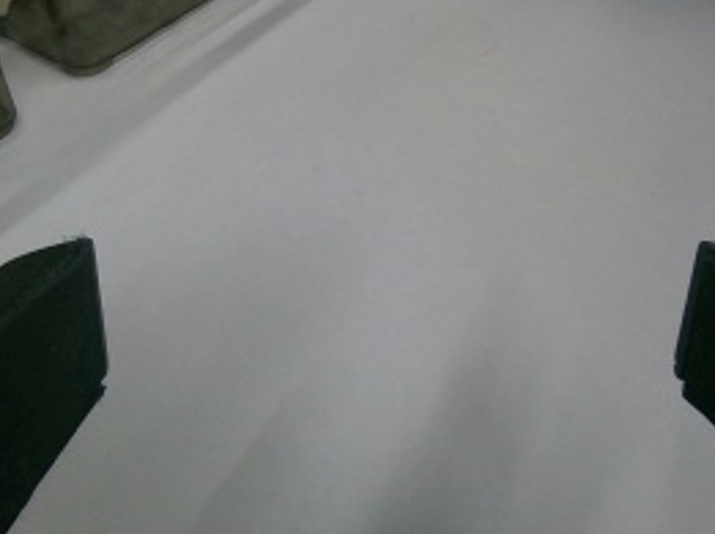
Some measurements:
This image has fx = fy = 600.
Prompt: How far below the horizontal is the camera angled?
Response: 53 degrees.

